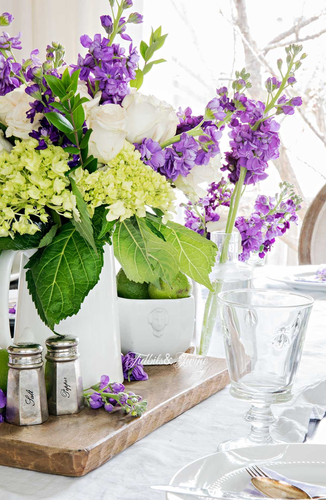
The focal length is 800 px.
the glass goblet end-to-end length	153 millimeters
bigger object the clear glass bottle vase near [221, 282] | the lime near [173, 290]	The clear glass bottle vase
the glass goblet real width	74 millimeters
breadth of the shaker perforated cap near [25, 355]	32 millimeters
the clear glass bottle vase near [221, 282] width estimate	77 millimeters
estimated depth of the glass goblet	778 millimeters
the white ceramic bowl aperture needed	91 millimeters
less depth (the lime near [173, 290] vs the shaker perforated cap near [25, 355])	The shaker perforated cap
